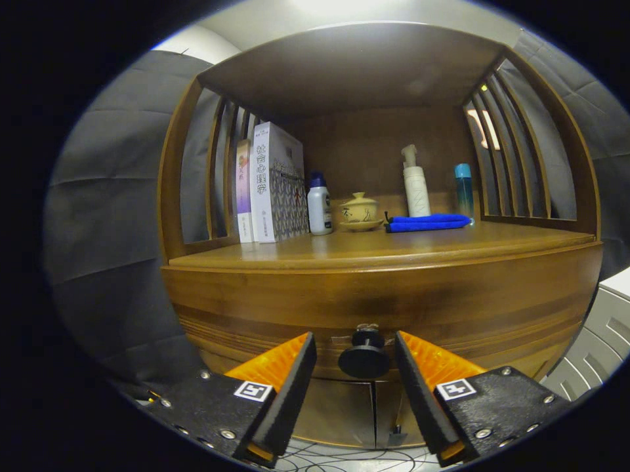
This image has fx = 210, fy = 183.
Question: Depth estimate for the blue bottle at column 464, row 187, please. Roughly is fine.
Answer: 34 centimeters.

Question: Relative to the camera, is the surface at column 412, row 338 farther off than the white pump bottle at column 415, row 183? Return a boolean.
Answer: False

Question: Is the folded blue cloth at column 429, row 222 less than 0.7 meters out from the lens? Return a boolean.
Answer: True

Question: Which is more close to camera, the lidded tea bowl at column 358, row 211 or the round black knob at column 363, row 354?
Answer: The round black knob.

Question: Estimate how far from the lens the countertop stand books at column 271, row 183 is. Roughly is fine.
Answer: 35 centimeters.

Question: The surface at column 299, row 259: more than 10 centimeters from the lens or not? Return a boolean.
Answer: True

